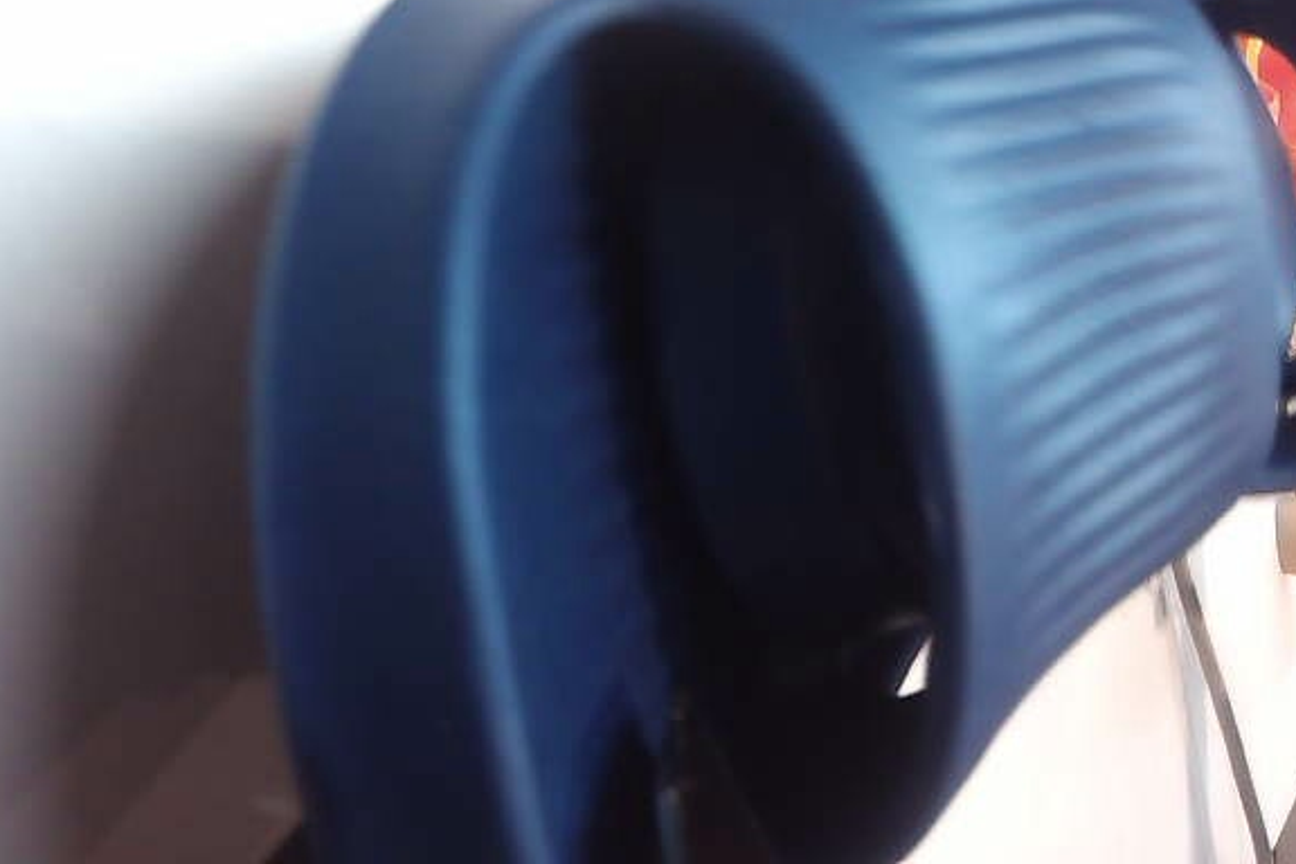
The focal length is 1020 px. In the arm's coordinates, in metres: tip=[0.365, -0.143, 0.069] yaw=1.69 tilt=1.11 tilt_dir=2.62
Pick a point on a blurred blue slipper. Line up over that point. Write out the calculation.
Blurred blue slipper: pixel (1076, 235)
Going straight down, the gripper lands at: (544, 735)
Offset right in the image ~ 0.026 m
Offset up in the image ~ 0.048 m
Image right, in the arm's axes = (cos(yaw), sin(yaw)) = (cos(1.69), sin(1.69)) = (-0.119, 0.993)
Image up, in the arm's axes = (-sin(yaw), cos(yaw)) = (-0.993, -0.119)
Move = offset right * image right + offset up * image up = 0.026 * (-0.119, 0.993) + 0.048 * (-0.993, -0.119) = (-0.051, 0.020) m
Goal = tip + move = (0.365, -0.143) + (-0.051, 0.020) = (0.314, -0.123) m
Length of the move = sqrt((-0.051)**2 + 0.020**2) = 0.055 m
Already lined up (within 0.02 m)? 0.055 >= 0.02, so no
